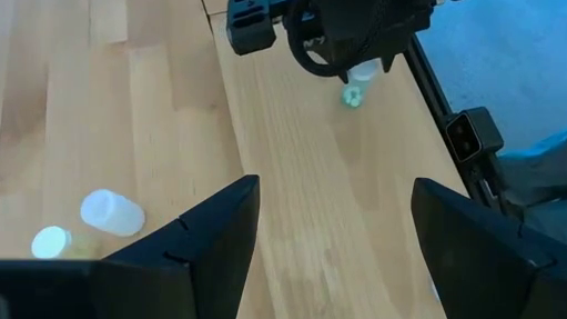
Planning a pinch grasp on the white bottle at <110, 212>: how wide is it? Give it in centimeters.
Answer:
Roughly 3.4 cm.
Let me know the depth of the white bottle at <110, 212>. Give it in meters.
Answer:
Roughly 0.303 m.
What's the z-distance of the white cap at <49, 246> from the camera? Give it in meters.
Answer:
Roughly 0.288 m.
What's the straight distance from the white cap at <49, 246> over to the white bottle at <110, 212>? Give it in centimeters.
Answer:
Roughly 5.1 cm.
